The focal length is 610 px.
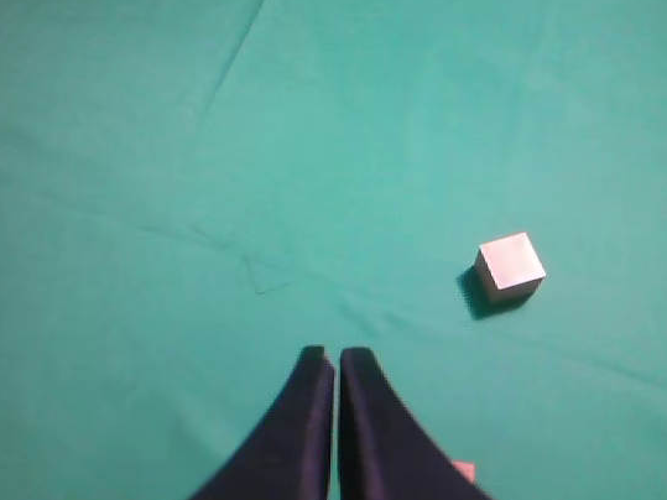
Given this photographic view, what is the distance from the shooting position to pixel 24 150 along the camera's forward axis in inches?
19.61

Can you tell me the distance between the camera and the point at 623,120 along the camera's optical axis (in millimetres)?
445

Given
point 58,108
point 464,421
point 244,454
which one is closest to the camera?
point 244,454

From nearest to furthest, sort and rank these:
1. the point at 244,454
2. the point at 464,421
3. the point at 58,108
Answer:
the point at 244,454
the point at 464,421
the point at 58,108

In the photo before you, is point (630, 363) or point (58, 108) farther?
point (58, 108)

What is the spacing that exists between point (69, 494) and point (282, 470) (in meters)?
0.37

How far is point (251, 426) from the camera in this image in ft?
1.28

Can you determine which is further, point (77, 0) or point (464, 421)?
point (77, 0)

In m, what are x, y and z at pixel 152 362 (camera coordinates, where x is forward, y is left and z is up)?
(0.415, 0.121, -0.074)

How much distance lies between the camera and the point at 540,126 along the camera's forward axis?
451mm

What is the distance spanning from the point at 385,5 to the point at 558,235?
247 millimetres

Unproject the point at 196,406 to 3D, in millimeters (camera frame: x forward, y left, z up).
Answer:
(400, 88, -100)

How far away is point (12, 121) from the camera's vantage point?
1.678ft

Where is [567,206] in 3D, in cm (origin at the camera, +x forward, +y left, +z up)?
(42.5, -16.4, 3.1)

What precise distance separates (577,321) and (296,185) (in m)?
0.21

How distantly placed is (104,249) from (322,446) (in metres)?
0.41

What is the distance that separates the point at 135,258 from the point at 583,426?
0.32 metres

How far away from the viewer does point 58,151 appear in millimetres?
493

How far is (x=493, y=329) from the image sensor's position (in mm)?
397

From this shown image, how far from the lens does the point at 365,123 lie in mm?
468

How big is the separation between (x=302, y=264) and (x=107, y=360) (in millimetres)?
146

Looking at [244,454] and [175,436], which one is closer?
[244,454]

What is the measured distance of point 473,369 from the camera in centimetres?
38.9
